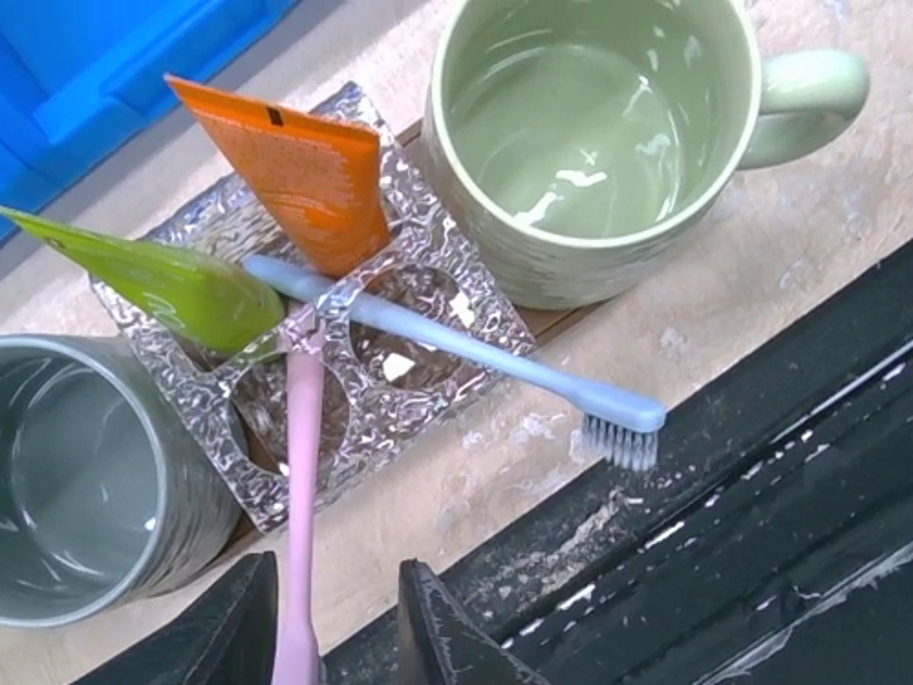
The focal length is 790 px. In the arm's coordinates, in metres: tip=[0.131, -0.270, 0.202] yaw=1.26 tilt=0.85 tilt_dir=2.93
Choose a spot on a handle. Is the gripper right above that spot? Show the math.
Handle: at (815, 86)
Going straight down, the gripper lands at: (403, 501)
Offset right in the image ≈ 0.124 m
Offset up in the image ≈ 0.128 m
Image right, in the arm's axes = (cos(yaw), sin(yaw)) = (cos(1.26), sin(1.26)) = (0.306, 0.952)
Image up, in the arm's axes = (-sin(yaw), cos(yaw)) = (-0.952, 0.306)
Move = offset right × image right + offset up × image up = 0.124 × (0.306, 0.952) + 0.128 × (-0.952, 0.306) = (-0.084, 0.157) m
Goal = tip + move = (0.131, -0.270) + (-0.084, 0.157) = (0.047, -0.113) m
Distance to move = √((-0.084)² + 0.157²) = 0.178 m
Lined up (within 0.02 m)? 0.178 ≥ 0.02, so no
